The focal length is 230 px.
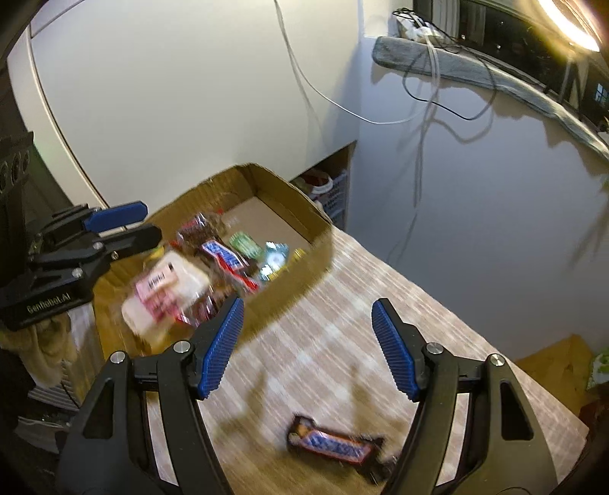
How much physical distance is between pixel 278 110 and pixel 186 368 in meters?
0.450

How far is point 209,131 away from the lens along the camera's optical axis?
0.333 metres

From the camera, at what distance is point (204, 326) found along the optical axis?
8.5cm

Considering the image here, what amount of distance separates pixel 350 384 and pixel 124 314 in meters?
0.236

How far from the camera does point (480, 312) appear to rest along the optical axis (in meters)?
0.617

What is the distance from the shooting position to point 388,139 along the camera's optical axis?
0.565m

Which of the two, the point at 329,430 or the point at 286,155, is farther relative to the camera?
the point at 286,155

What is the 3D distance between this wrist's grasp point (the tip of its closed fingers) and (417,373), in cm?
7.7

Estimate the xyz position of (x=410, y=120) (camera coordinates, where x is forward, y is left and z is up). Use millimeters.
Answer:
(474, -255, 289)

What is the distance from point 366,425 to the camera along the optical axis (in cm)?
15.1

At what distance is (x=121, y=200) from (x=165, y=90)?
17.8cm

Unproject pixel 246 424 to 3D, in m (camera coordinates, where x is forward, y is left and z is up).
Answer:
(0.158, 0.053, -0.166)

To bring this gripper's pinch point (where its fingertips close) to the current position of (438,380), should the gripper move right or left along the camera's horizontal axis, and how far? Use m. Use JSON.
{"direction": "right", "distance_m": 0.040}

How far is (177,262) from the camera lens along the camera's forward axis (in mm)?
220

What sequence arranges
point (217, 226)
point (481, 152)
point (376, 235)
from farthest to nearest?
point (376, 235), point (481, 152), point (217, 226)

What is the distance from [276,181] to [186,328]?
0.597 feet

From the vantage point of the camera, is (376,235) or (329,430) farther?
(376,235)

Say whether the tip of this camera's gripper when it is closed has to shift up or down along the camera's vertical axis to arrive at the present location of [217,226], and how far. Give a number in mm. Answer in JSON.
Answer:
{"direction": "up", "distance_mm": 54}

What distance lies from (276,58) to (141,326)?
442 mm

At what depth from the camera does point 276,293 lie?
193 millimetres

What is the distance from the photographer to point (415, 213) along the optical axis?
64.3cm

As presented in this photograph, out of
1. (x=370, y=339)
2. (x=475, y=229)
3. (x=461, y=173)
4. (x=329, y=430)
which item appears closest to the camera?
(x=329, y=430)

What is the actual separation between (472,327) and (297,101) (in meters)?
0.928

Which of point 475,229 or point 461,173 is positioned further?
point 475,229

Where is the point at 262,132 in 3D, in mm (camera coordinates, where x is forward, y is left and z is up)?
(412, 82, 206)

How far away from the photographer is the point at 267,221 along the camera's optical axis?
29.3 centimetres

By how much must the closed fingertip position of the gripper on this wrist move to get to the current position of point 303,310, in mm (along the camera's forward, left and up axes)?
(96, 4, -33)
